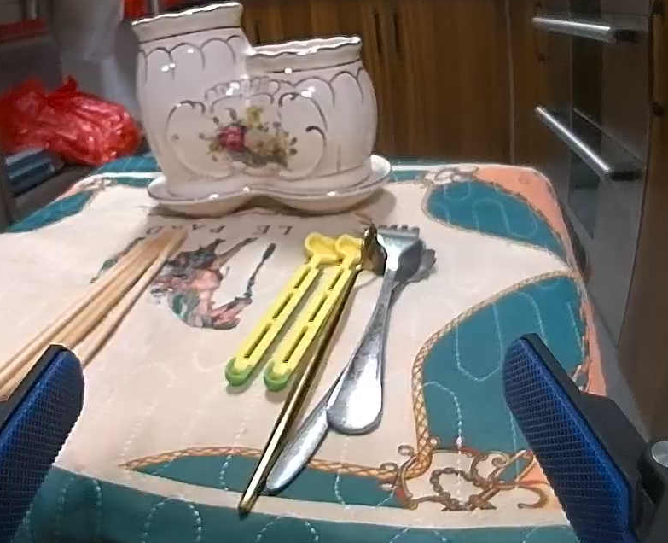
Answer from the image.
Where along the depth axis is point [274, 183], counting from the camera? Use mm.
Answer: About 365 mm.
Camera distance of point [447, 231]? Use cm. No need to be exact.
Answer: About 32 cm.
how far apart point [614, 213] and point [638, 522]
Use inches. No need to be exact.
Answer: About 33 in.
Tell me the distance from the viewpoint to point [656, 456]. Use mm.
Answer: About 69 mm.
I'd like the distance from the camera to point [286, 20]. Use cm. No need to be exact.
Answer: About 159 cm.
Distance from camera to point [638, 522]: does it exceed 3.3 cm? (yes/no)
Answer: Yes.
